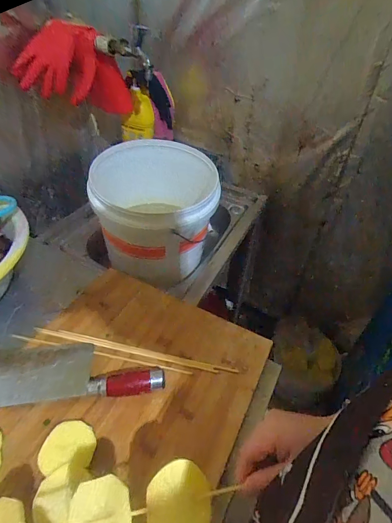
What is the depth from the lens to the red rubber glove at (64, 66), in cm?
94.0
